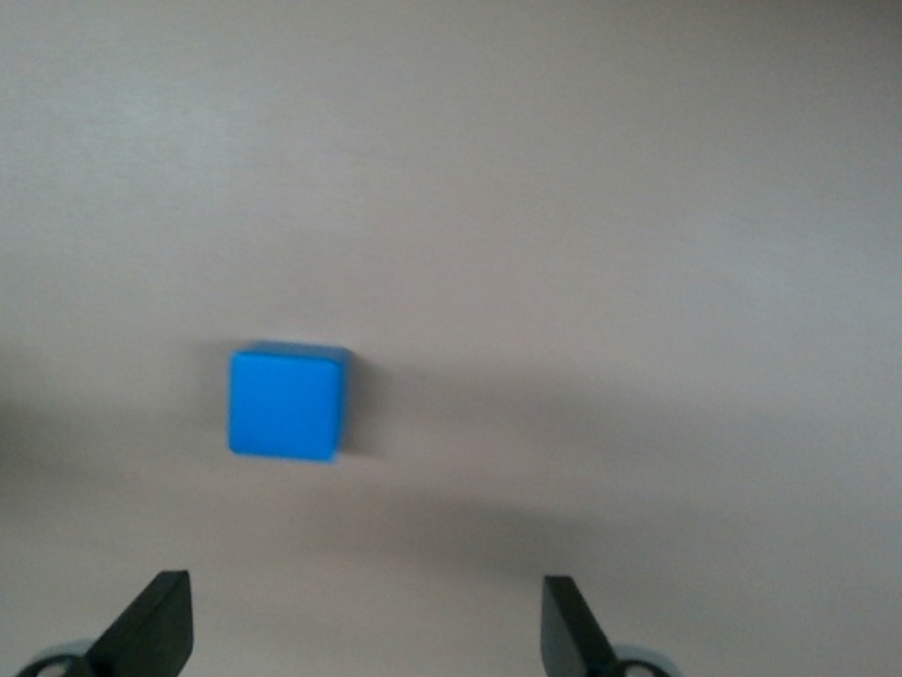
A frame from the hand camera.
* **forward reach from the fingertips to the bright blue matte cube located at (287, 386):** 12 centimetres
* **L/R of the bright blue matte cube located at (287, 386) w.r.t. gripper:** left
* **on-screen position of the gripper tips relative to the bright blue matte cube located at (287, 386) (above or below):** below
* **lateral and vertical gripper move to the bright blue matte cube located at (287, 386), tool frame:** left: 5 centimetres, up: 4 centimetres
